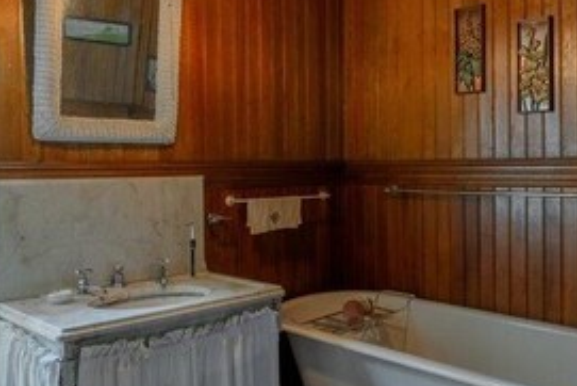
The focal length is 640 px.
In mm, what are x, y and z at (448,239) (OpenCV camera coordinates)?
(818, 236, 3191)

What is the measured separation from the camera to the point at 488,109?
2985mm

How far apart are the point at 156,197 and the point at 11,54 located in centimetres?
79

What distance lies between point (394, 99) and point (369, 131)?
0.81 feet

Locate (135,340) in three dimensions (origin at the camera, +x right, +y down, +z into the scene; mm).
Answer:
(-496, 480, 2141)

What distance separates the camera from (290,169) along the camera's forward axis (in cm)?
340

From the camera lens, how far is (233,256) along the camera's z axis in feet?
10.3

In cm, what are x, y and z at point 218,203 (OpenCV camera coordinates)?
(-33, 5, 308)

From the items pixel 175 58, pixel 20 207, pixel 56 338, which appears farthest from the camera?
pixel 175 58

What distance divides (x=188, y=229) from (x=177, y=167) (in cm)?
28

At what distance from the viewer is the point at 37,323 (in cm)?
211

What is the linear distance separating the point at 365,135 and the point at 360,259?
70cm

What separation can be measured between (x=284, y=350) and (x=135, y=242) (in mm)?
979

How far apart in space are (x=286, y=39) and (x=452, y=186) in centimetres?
116

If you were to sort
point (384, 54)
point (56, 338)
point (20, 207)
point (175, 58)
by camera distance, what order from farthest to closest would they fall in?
point (384, 54) → point (175, 58) → point (20, 207) → point (56, 338)

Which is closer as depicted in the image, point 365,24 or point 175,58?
point 175,58

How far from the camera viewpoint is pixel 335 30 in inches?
142

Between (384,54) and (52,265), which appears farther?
(384,54)

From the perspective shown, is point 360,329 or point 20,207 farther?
point 360,329

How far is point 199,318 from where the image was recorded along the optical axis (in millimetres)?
2306

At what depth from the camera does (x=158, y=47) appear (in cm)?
283

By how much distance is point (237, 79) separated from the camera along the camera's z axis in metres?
3.16

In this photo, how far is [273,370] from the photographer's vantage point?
253 cm
